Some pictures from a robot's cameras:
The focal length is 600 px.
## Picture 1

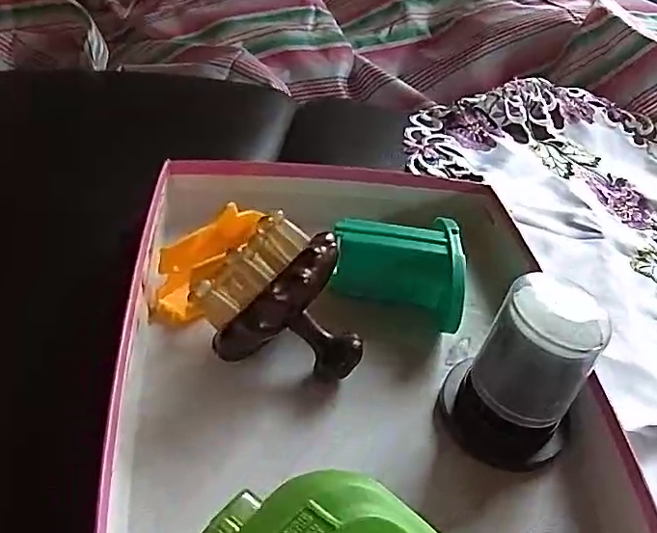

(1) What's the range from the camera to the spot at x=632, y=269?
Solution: Approx. 374 mm
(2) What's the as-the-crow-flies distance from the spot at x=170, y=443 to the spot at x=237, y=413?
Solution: Approx. 29 mm
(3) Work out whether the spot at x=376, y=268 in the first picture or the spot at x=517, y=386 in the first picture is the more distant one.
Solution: The spot at x=376, y=268 in the first picture
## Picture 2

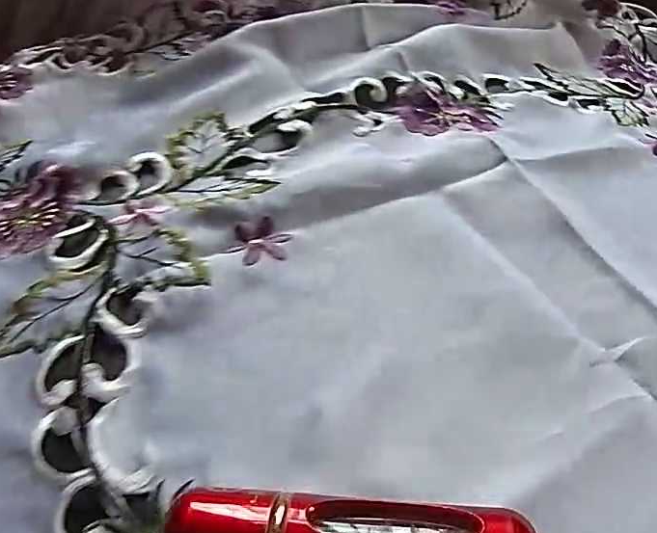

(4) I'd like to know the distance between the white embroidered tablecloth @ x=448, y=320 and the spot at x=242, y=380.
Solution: Approx. 79 mm
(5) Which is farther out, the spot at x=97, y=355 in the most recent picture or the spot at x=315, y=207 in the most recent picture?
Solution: The spot at x=315, y=207 in the most recent picture
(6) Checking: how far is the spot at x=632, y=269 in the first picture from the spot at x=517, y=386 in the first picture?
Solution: Approx. 223 mm
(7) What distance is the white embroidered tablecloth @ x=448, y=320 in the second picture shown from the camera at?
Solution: Approx. 217 mm
